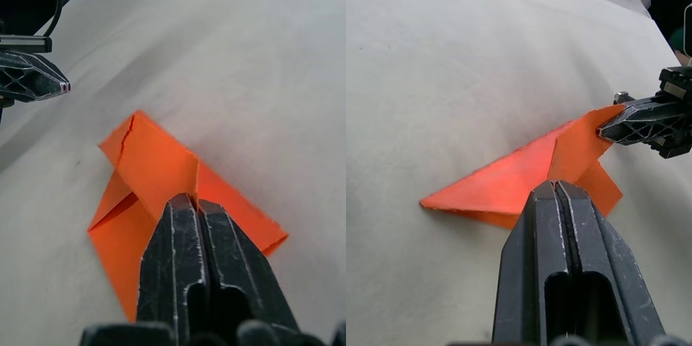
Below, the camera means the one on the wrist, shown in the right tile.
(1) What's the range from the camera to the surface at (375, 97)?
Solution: 147 mm
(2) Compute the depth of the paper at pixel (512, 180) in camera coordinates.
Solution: 164 mm
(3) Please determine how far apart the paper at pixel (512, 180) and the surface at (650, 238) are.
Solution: 136 mm
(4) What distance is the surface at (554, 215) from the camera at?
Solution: 71 mm
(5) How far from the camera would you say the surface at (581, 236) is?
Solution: 65 mm
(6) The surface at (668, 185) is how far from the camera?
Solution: 285 mm
